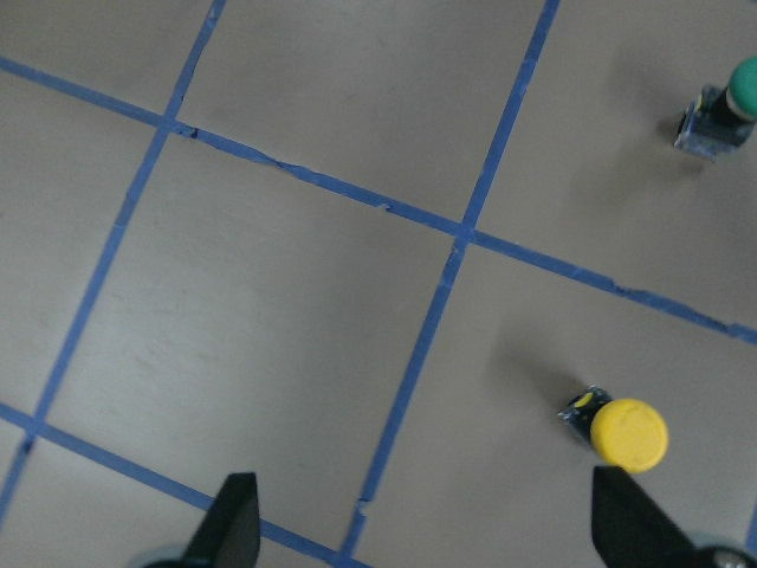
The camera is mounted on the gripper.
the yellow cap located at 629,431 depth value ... 0.294 m.
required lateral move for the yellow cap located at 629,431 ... Right.
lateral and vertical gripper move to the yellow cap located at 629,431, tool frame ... Right 0.121 m, then down 0.036 m.
